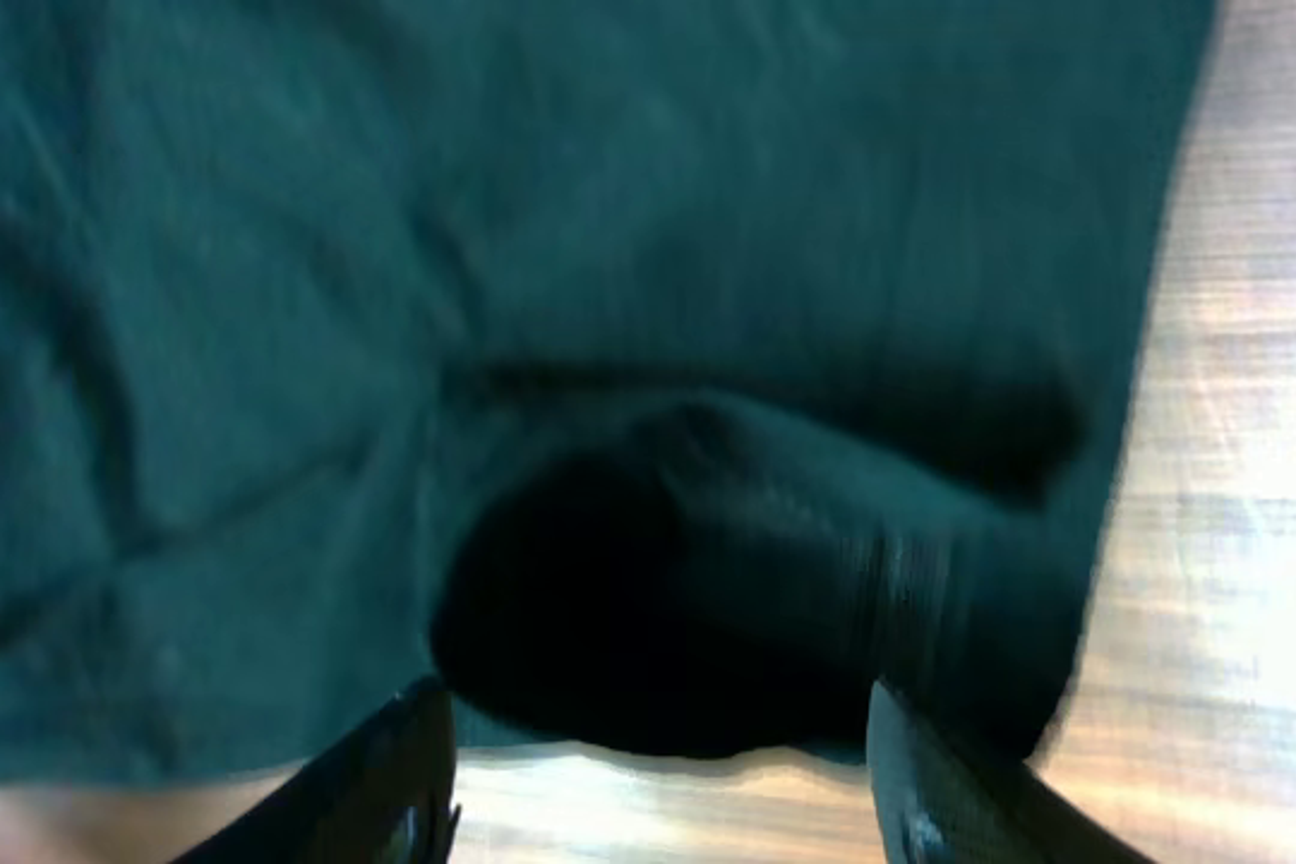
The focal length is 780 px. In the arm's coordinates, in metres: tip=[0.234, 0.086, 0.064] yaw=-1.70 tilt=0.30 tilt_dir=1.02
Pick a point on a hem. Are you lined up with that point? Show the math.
Hem: at (759, 447)
Where the gripper would land: (777, 490)
Error right in the picture ≈ -0.004 m
Error up in the picture ≈ 0.010 m
Picture right, in the arm's axes = (cos(yaw), sin(yaw)) = (cos(-1.70), sin(-1.70)) = (-0.129, -0.992)
Picture up, in the arm's axes = (-sin(yaw), cos(yaw)) = (0.992, -0.129)
Move = error right · picture right + error up · picture up = -0.004 · (-0.129, -0.992) + 0.010 · (0.992, -0.129) = (0.010, 0.003) m
New position = tip + move = (0.234, 0.086) + (0.010, 0.003) = (0.244, 0.089) m
Distance to move = √(0.010² + 0.003²) = 0.010 m
Lined up (within 0.02 m)? 0.010 < 0.02, so yes
